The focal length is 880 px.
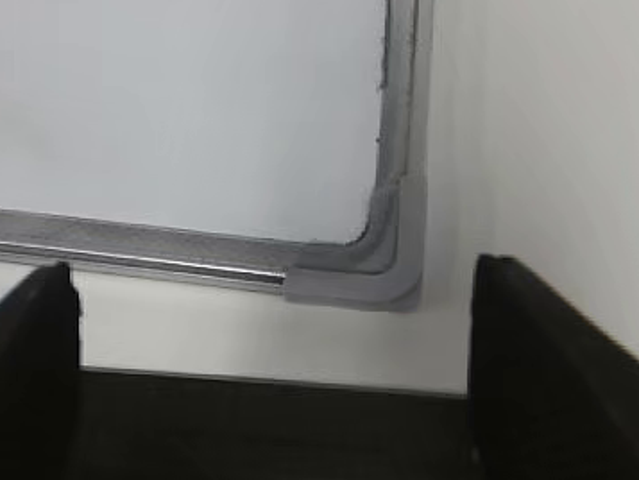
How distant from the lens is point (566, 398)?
94mm

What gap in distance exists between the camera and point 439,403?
31.6cm

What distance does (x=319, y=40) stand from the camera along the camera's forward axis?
336 mm

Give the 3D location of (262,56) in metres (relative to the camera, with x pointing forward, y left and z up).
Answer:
(0.336, 0.022, 0.071)

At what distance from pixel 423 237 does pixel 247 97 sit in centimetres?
8.4

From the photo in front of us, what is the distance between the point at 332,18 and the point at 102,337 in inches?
5.86

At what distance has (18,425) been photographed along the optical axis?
0.313ft

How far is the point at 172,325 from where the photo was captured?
323 millimetres

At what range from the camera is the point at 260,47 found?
1.105ft

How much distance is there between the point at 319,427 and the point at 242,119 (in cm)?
11.4

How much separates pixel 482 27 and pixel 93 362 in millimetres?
198

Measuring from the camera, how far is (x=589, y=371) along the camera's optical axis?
94 millimetres

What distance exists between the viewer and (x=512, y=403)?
10.9cm

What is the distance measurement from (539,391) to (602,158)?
0.833ft

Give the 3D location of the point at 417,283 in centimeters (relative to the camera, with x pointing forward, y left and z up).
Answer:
(32.0, -3.5, -1.5)

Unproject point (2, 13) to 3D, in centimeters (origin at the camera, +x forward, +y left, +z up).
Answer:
(34.6, 12.9, 9.2)

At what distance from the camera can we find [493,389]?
0.377 ft

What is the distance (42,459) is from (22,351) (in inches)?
0.68
